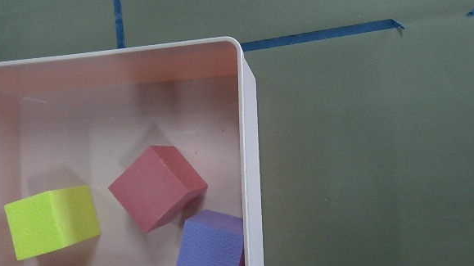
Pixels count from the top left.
Input: Verify: width of the yellow block > 3 cm?
Output: Yes
